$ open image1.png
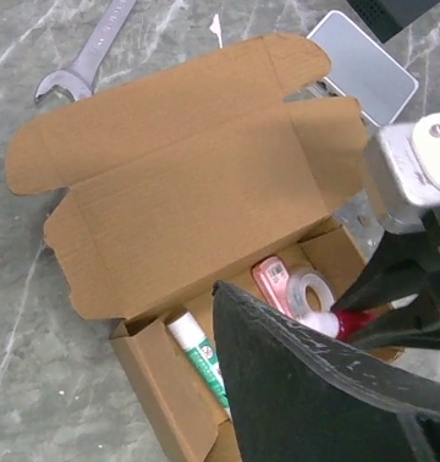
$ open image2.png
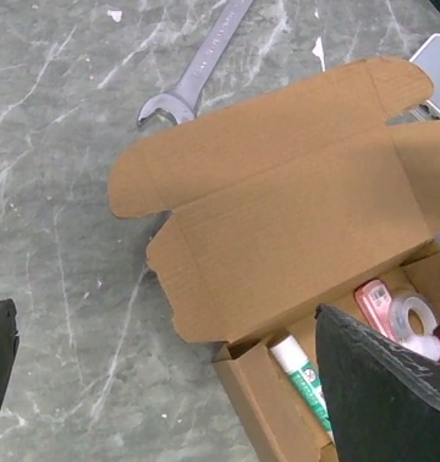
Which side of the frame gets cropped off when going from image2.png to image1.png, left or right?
left

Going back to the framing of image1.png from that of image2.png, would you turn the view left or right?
right

